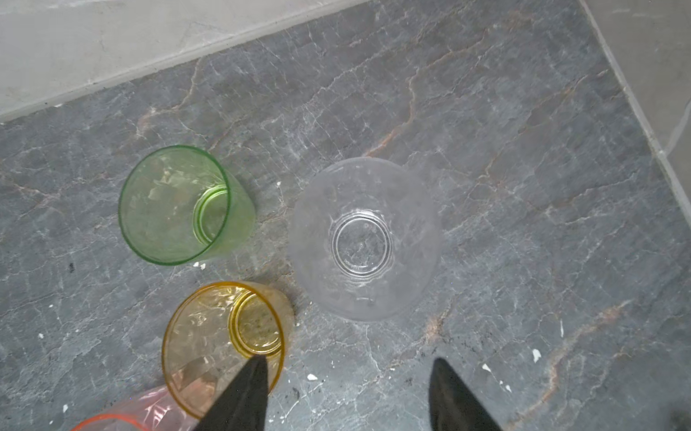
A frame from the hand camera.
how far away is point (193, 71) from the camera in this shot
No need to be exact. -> 33 cm
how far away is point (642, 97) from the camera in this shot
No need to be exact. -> 34 cm
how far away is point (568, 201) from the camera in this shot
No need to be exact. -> 30 cm
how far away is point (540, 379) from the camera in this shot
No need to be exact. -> 28 cm
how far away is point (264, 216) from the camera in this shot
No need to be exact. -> 31 cm
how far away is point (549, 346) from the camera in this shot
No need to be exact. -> 29 cm
